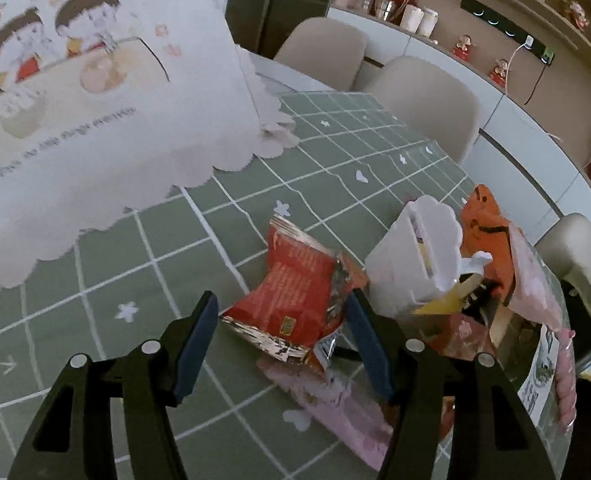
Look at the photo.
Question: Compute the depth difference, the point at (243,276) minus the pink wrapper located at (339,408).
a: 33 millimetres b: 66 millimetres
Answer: a

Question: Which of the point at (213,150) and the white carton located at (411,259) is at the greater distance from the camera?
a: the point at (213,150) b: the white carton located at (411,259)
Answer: a

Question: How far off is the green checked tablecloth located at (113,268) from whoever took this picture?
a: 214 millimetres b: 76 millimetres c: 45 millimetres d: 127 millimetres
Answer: d

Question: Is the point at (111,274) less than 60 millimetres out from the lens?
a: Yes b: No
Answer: b

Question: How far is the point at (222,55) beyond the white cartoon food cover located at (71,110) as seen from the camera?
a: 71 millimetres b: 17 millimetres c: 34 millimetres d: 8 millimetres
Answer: a

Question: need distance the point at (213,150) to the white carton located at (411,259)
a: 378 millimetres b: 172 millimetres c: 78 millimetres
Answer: b

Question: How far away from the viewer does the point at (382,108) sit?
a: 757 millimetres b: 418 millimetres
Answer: b

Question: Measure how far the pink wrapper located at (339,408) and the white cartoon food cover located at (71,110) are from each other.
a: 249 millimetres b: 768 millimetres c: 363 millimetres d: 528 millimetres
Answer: a

